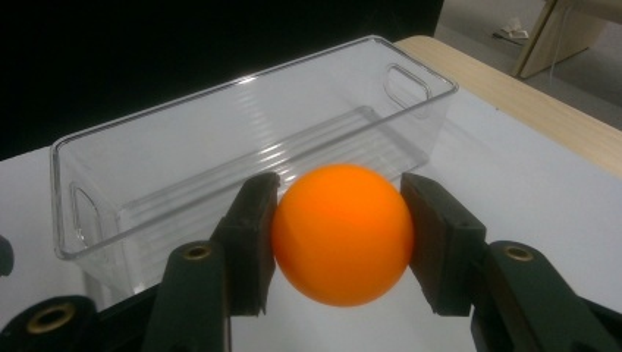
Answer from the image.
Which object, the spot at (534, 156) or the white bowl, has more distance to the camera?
no white bowl visible
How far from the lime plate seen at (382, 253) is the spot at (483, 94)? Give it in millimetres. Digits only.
no lime plate in this image
